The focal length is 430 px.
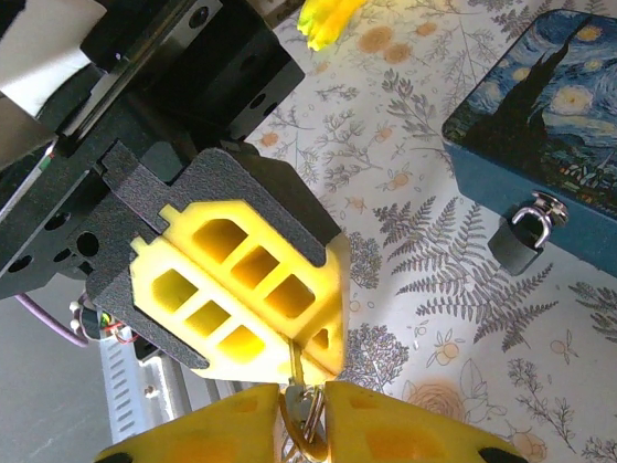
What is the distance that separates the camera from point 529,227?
0.963ft

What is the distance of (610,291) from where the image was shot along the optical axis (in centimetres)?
28.3

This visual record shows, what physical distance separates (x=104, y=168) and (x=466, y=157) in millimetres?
253

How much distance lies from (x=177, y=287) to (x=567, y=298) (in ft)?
0.907

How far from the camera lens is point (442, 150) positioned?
0.386m

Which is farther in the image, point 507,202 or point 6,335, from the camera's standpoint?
point 6,335

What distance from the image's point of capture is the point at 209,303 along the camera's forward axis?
0.115 m

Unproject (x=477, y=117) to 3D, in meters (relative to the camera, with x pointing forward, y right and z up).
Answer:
(0.297, 0.115, 0.078)

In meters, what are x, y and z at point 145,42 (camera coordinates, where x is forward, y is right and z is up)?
(0.101, -0.039, 0.045)

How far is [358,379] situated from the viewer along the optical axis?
0.324 metres

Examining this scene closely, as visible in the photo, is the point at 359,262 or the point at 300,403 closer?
the point at 300,403

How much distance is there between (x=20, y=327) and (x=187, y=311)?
0.529 m

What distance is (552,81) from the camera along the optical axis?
0.936ft

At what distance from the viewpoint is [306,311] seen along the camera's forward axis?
111 mm

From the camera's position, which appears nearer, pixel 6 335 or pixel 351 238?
pixel 351 238

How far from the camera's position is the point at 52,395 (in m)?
0.446

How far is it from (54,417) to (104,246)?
0.430m
